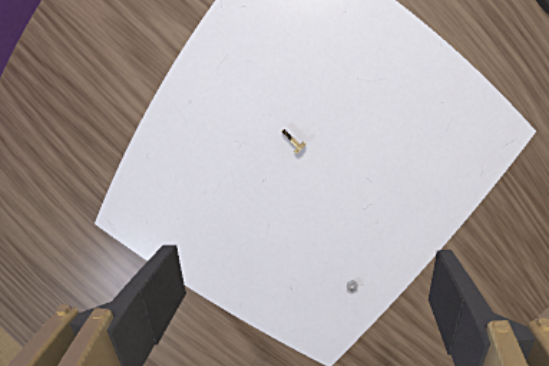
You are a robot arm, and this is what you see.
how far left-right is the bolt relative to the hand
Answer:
Should be 1.1 in to the left.
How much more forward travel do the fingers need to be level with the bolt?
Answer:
About 9.4 in.
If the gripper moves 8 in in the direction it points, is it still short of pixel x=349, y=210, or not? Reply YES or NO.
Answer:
YES.
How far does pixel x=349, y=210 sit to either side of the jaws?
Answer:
Roughly 1.1 in to the right for pixel x=349, y=210.
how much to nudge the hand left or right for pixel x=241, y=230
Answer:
Looks like 3.6 in to the left.
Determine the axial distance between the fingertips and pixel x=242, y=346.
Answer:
9.2 in ahead.
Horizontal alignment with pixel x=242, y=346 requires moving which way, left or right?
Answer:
The answer is left.
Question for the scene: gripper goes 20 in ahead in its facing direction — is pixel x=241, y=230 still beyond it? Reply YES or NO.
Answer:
NO.
